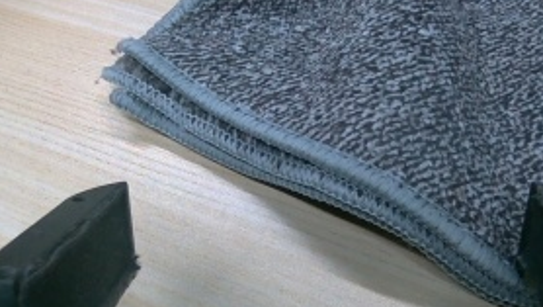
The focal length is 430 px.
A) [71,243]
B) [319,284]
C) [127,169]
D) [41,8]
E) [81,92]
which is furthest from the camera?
[41,8]

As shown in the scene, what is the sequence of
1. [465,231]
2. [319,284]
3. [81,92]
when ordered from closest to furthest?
[465,231] < [319,284] < [81,92]

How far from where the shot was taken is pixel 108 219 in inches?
2.95

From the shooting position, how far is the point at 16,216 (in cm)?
12.6

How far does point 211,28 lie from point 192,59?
0.01 meters

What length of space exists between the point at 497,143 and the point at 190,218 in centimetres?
8.2

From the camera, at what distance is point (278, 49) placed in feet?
0.44

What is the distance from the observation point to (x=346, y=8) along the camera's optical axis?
12.6 centimetres

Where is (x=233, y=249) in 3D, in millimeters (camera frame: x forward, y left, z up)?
(115, 10, -26)

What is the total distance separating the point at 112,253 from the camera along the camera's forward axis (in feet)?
0.25

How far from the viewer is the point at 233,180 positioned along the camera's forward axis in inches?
5.03

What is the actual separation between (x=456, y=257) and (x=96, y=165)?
4.19 inches

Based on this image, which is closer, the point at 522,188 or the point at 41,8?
the point at 522,188

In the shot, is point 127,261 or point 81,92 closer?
point 127,261

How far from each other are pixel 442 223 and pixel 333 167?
2.8 centimetres

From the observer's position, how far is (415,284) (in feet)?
0.35

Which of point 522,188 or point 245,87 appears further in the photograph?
point 245,87

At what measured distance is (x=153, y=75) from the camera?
0.14 metres

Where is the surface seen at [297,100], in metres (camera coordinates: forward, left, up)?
(0.118, -0.007, 0.014)

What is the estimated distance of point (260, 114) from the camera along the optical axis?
0.12 m

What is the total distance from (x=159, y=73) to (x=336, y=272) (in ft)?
0.26

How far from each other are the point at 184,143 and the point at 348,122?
0.178 feet

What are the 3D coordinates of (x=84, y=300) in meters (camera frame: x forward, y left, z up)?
(0.068, 0.030, -0.023)
